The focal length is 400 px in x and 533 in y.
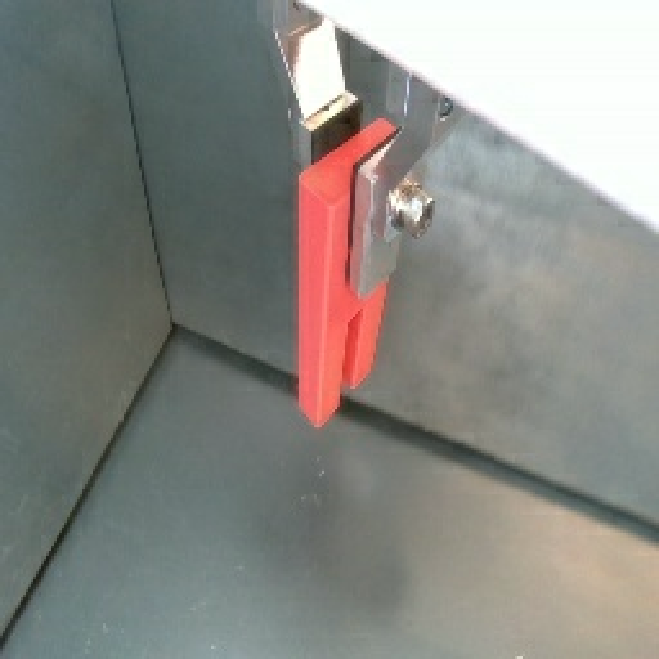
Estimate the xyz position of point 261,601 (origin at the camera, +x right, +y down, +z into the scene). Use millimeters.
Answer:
(-34, 113, 224)

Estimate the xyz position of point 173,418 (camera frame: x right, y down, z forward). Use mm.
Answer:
(-100, 44, 273)

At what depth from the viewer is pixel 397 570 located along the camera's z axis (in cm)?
23.6

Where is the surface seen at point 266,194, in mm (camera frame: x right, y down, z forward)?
(-38, -71, 278)

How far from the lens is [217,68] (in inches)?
10.87

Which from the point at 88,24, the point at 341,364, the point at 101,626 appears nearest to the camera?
the point at 341,364

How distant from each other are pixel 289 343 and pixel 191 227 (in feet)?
0.31

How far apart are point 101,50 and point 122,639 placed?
0.935ft

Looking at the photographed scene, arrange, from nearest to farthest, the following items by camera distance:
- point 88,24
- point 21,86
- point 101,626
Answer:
1. point 101,626
2. point 21,86
3. point 88,24

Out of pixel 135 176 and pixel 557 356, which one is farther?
pixel 135 176

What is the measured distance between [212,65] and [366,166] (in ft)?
0.67

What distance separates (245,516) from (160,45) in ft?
0.82

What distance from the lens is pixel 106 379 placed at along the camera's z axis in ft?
0.84

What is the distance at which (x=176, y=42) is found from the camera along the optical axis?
280 millimetres

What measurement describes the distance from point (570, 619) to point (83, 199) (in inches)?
13.93

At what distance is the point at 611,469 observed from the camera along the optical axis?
9.84 inches

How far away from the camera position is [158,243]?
0.30m

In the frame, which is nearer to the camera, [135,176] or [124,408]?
[124,408]

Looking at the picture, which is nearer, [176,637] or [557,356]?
[176,637]

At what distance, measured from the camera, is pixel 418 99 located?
0.324ft

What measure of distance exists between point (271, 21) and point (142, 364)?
0.699 feet

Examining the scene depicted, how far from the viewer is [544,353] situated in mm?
252

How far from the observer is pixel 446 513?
25.4 centimetres
